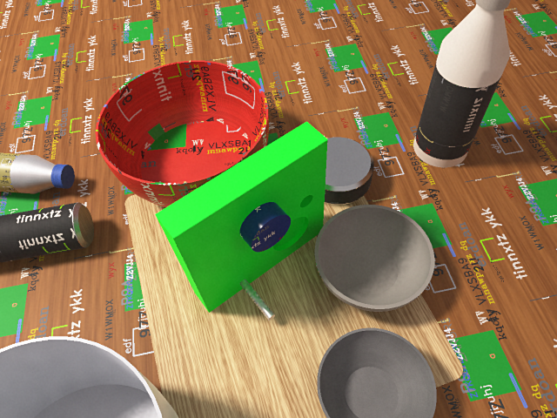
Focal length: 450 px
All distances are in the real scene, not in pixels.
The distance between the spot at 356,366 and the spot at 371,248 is 133mm.
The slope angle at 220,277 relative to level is 90 degrees.
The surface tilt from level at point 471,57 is 64 degrees.
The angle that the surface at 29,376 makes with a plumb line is 2 degrees.
